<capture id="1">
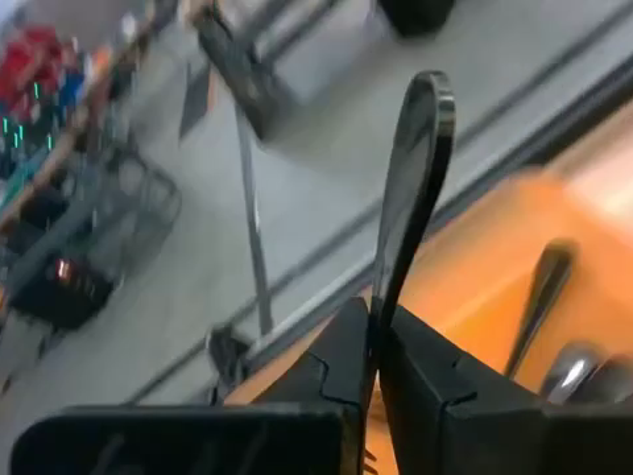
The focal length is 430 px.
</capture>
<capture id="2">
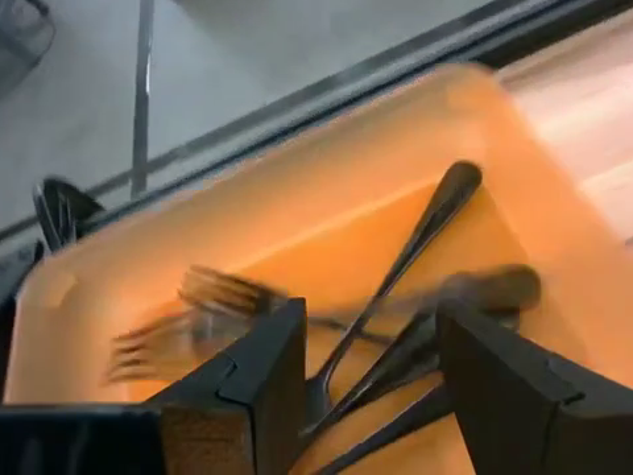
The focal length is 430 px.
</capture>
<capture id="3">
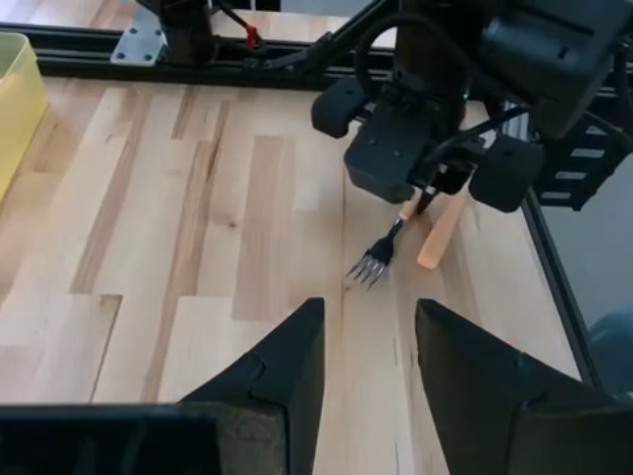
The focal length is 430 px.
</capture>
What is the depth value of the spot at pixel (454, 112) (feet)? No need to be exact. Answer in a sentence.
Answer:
The spot at pixel (454, 112) lies at roughly 1 ft from the camera.
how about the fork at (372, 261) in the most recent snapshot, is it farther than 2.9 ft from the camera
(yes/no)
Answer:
no
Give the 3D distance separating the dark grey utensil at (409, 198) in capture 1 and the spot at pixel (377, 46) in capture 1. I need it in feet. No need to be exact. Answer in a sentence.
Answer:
The Euclidean distance from the dark grey utensil at (409, 198) in capture 1 to the spot at pixel (377, 46) in capture 1 measures 9 ft.
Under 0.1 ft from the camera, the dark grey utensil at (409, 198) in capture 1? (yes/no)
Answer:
no
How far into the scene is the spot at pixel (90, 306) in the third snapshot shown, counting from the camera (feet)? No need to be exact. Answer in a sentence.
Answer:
The distance from the camera to the spot at pixel (90, 306) in the third snapshot shown is 1 ft.
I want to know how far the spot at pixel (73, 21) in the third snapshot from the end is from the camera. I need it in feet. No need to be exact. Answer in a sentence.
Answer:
The estimated depth of the spot at pixel (73, 21) in the third snapshot from the end from the camera is 15 ft.
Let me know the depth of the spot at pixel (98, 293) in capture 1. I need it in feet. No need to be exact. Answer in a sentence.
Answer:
The distance between the camera and the spot at pixel (98, 293) in capture 1 comes out to 10 ft.
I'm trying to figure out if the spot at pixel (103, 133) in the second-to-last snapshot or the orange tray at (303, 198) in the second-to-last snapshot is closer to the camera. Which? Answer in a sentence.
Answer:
Between the spot at pixel (103, 133) in the second-to-last snapshot and the orange tray at (303, 198) in the second-to-last snapshot, the one closer to the camera is the orange tray at (303, 198) in the second-to-last snapshot.
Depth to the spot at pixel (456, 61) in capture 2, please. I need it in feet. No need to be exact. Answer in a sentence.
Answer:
The photo places the spot at pixel (456, 61) in capture 2 at a depth of 1 ft.
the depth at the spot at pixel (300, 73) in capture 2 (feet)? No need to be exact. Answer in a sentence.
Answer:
The spot at pixel (300, 73) in capture 2 sits 6 ft from the camera.
